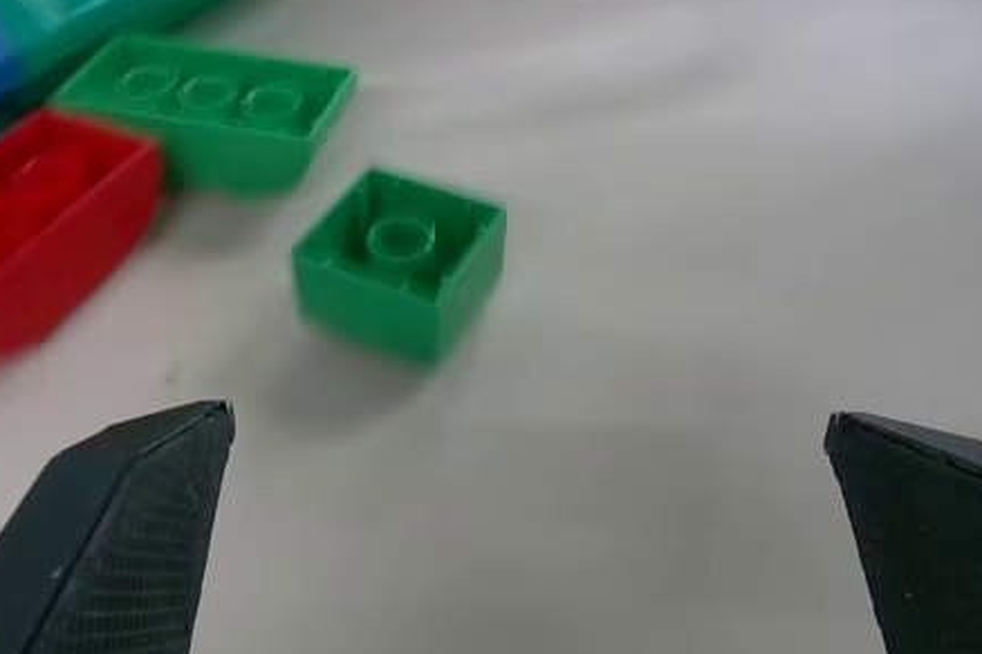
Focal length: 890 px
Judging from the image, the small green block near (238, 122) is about 6.1cm long.
